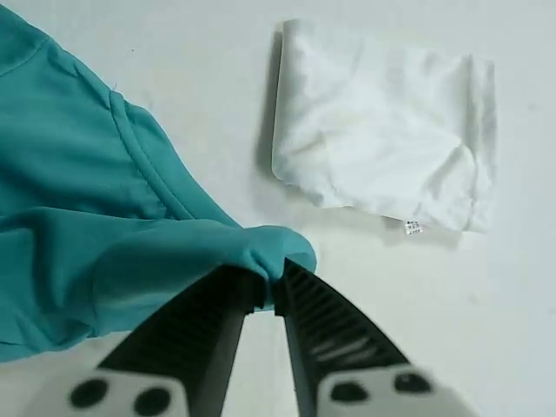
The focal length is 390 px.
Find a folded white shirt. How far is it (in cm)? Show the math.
Pixel: (382, 147)
Edge pixels: (276, 107), (495, 145)
Span in the image = sqrt((495 - 276)**2 + (145 - 107)**2) = 222 px
True span ~ 15.5 cm
Distance from the camera = focal length * true span / span in the image = 390 * 15.5 / 222 = 27.2 cm
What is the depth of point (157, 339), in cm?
9.2
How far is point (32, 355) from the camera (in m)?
0.184
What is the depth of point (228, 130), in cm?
25.2
